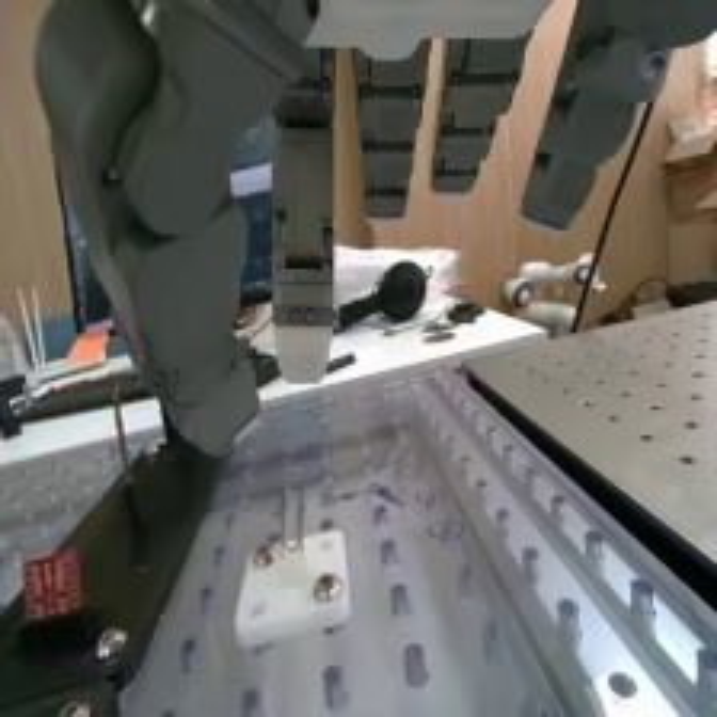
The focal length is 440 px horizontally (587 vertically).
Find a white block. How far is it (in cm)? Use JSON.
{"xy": [276, 606], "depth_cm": 15.1}
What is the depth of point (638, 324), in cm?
39.0
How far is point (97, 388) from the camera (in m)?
0.884
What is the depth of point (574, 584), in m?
0.145
